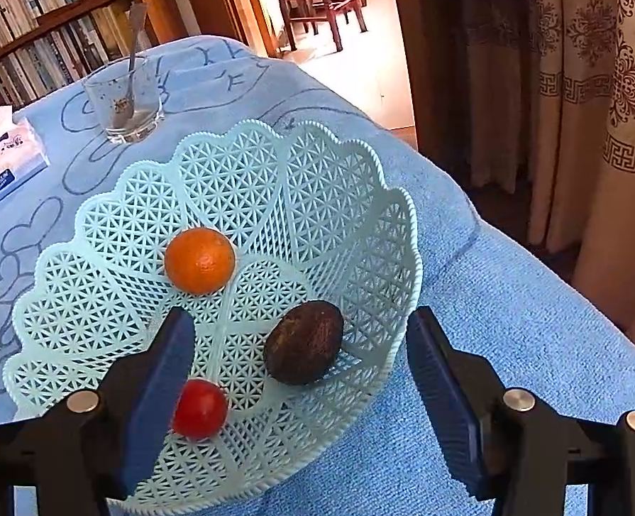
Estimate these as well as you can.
1. Give the depth of the point at (257, 248) relative to the camera. Reply in plain English.
10.1 inches or so.
2. What's the camera depth reading for the point at (321, 69)? Reply in plain English.
Somewhere near 91.1 inches.
3. The point at (345, 465) to the point at (321, 69), how far? Reply in plain English.
About 96.0 inches, straight-line.
4. Is it the point at (8, 284) or the point at (36, 394) that's closer to the camera? Reply in plain English.
The point at (36, 394) sits closer.
5. Distance of the point at (345, 465) from the lens? Reply in plain English.
The camera is 6.3 inches from the point at (345, 465).
6. the point at (404, 445) further from lens than the point at (546, 98)
(yes/no)
No.
7. From the point at (404, 445), how far is the point at (8, 284)? Reply in plain English.
About 12.6 inches apart.
8. Could you work out the distance between the point at (36, 394) and the point at (546, 98)? Reply in plain English.
That's roughly 35.4 inches.
